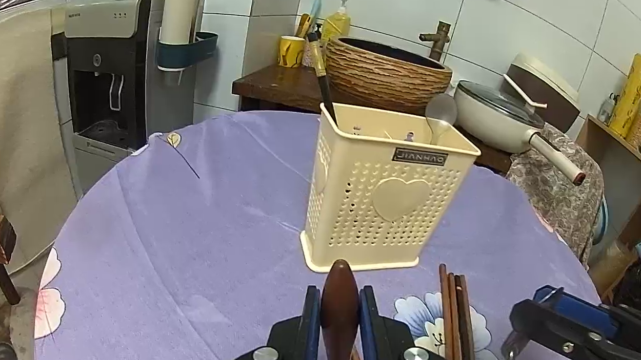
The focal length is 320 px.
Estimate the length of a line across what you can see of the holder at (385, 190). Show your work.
Physical span ≈ 16.5 cm
Opposite edges: (378, 268), (403, 113)
Span in the image = sqrt((403 - 378)^2 + (268 - 113)^2) = 157 px
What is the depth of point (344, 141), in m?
0.225
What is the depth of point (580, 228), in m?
0.800
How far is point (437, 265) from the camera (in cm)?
36.1
